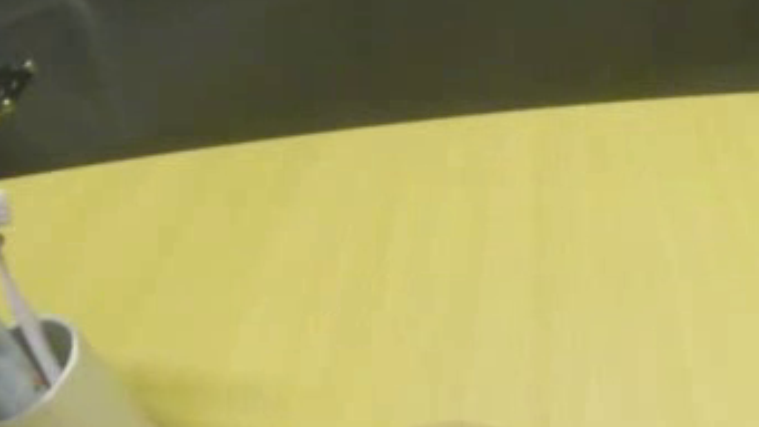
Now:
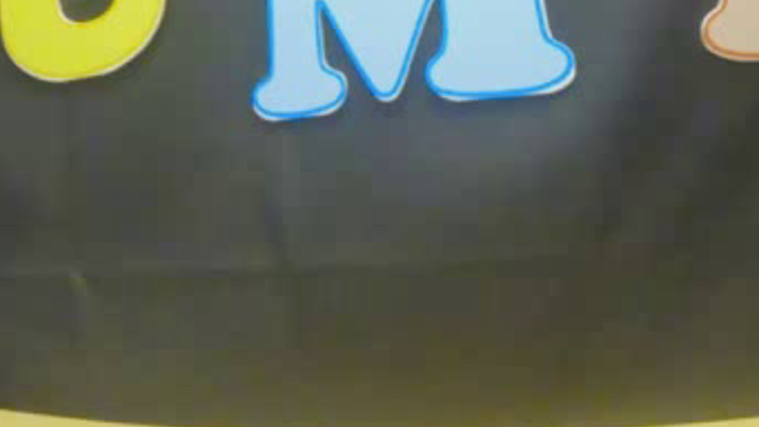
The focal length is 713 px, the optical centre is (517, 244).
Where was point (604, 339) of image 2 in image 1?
[712, 1]
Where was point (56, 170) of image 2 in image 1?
out of view
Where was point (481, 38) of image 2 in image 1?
out of view
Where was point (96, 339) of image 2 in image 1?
[111, 74]
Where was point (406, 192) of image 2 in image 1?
out of view
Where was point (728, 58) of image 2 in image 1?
out of view
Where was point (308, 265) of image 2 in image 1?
out of view
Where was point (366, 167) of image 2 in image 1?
out of view
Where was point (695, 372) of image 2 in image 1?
out of view
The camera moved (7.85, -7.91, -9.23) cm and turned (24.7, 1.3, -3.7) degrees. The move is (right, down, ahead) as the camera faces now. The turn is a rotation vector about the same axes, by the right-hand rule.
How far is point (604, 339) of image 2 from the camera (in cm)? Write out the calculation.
In image 1: (712, 1)
Lens distortion: too large to triangulate
Estimated depth ~ 74.0 cm
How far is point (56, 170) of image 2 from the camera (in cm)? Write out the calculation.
In image 1: out of view, so can't triangulate
Estimated depth ~ 75.3 cm
